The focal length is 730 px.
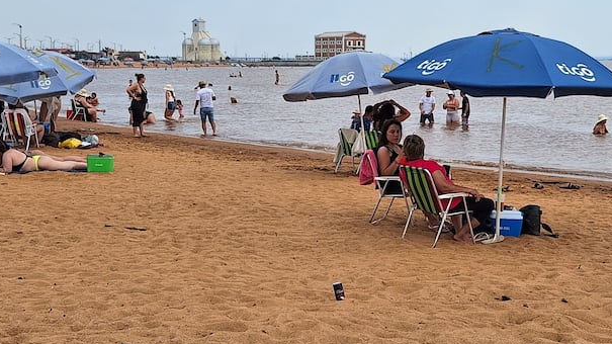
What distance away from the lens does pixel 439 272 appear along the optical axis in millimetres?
5490

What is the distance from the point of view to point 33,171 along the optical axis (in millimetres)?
10147

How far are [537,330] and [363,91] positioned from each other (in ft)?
18.8

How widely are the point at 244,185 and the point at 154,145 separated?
22.3 feet

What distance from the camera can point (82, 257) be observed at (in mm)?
5753

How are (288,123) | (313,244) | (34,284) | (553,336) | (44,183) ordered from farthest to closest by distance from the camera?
(288,123) → (44,183) → (313,244) → (34,284) → (553,336)

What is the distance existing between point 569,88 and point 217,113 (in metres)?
25.5

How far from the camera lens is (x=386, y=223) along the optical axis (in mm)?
7280

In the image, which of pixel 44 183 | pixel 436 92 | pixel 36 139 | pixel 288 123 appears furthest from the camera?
pixel 436 92

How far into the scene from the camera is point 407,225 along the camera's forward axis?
6504mm

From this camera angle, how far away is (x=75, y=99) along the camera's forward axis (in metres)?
23.8

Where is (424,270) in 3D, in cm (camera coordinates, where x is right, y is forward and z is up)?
(90, 555, -75)

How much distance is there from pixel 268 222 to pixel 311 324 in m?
3.05

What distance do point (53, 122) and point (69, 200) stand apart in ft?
25.7

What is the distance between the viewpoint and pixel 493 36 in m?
6.31

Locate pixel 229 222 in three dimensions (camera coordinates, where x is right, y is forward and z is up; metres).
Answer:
(-0.76, 7.22, -0.50)

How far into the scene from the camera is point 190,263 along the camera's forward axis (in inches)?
222

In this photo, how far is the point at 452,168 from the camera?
13706 mm

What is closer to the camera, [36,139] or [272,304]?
[272,304]

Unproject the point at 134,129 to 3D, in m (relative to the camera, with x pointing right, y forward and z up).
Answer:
(-4.23, 17.82, 1.06)

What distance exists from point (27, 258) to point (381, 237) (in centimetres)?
304

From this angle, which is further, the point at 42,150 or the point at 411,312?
the point at 42,150

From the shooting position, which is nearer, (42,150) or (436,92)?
(42,150)
